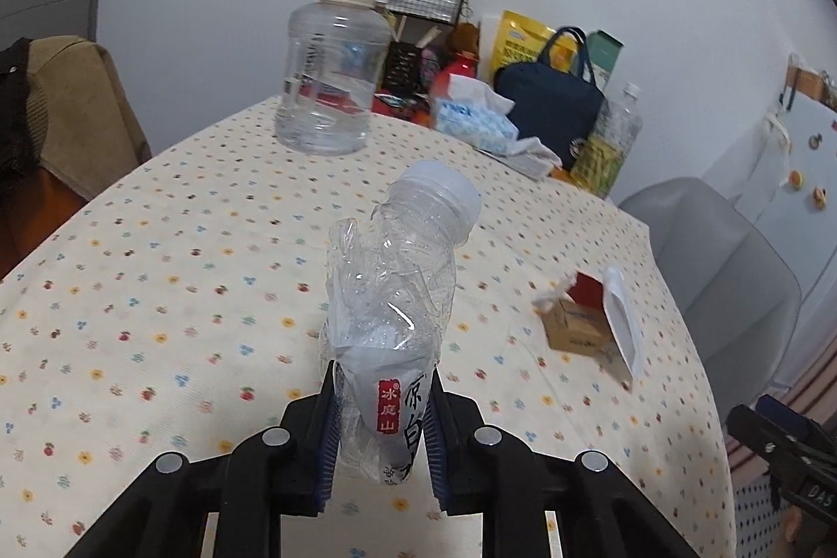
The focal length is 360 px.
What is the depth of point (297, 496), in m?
0.06
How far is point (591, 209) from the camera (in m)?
0.49
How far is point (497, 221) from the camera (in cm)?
37.5
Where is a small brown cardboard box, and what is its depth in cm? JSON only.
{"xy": [577, 328], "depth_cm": 23.2}
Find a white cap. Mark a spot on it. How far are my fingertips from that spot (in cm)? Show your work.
Where the fingertips would meet: at (378, 373), depth ≈ 13.1 cm
White cap: at (429, 174), depth ≈ 11.1 cm
Ahead = object depth - fingertip depth = 11.1 - 13.1 = -2.0 cm
Right of the fingertips ≈ 1.7 cm
Down from the fingertips ≈ -6.9 cm
Total distance = sqrt(ahead^2 + right^2 + down^2) = sqrt((-2.0)^2 + 1.7^2 + (-6.9)^2) = 7.4 cm
